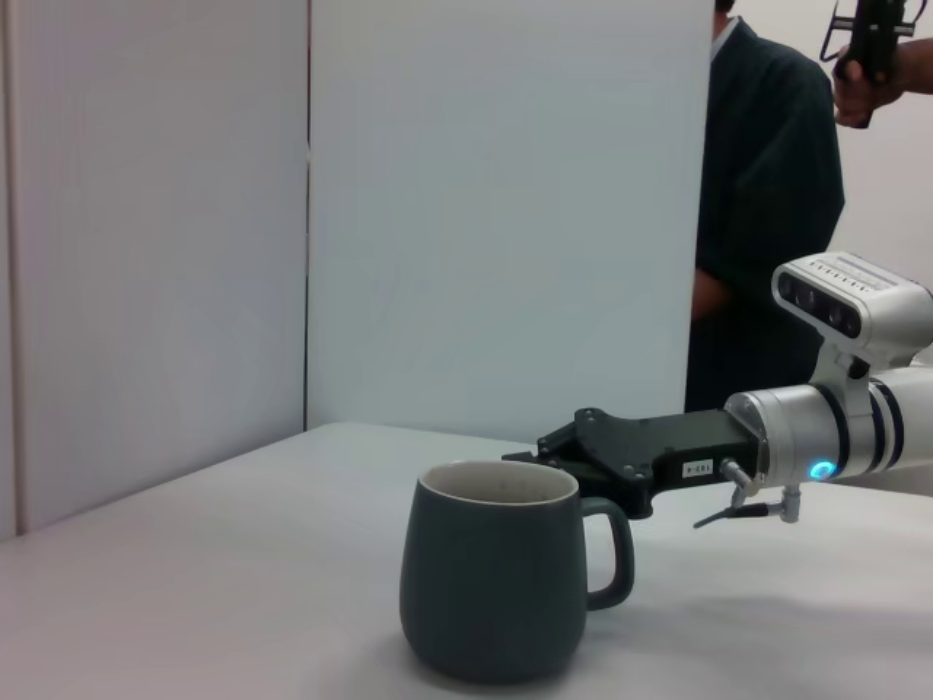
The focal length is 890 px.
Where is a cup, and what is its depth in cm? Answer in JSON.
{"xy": [497, 601], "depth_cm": 41.3}
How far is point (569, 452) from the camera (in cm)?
51.9
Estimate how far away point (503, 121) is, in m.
0.90
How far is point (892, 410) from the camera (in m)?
0.49
